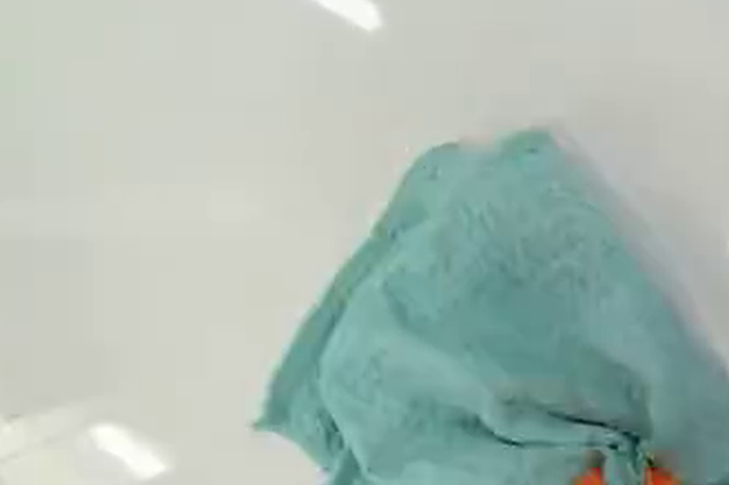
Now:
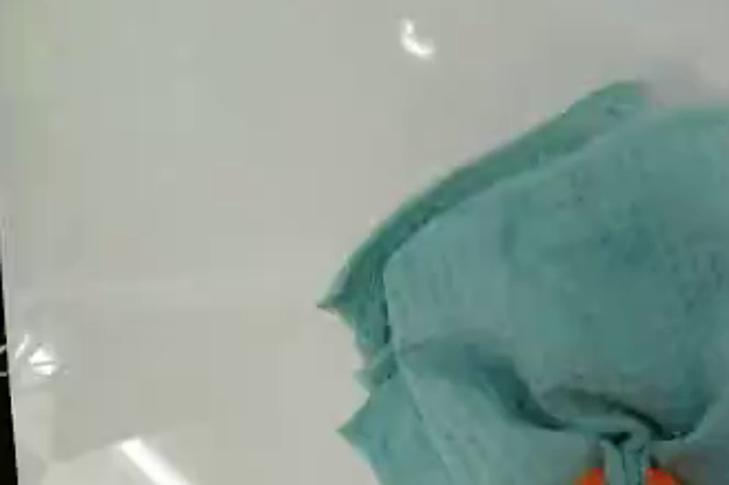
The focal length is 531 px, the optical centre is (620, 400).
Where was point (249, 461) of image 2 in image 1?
[84, 292]
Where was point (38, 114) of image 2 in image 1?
out of view
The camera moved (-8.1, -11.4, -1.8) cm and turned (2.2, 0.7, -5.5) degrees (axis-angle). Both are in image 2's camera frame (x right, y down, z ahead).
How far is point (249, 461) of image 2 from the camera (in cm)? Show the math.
In image 1: (84, 292)
Lens distortion: too large to triangulate
Estimated depth ≈ 31.0 cm
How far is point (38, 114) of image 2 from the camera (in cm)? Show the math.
In image 1: out of view, so can't triangulate
Estimated depth ≈ 28.2 cm
